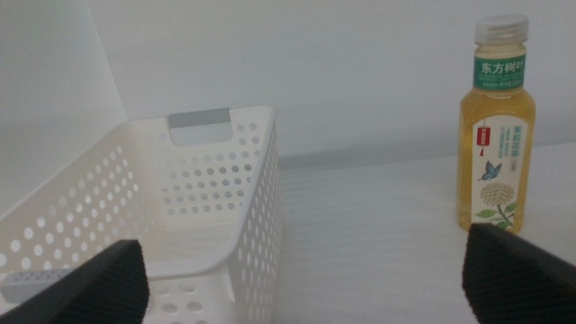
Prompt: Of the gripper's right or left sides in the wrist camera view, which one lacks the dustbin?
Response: right

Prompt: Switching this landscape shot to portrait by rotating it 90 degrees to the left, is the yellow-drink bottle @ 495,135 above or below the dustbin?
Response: above

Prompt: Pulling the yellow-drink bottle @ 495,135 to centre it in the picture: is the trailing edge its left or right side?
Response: right

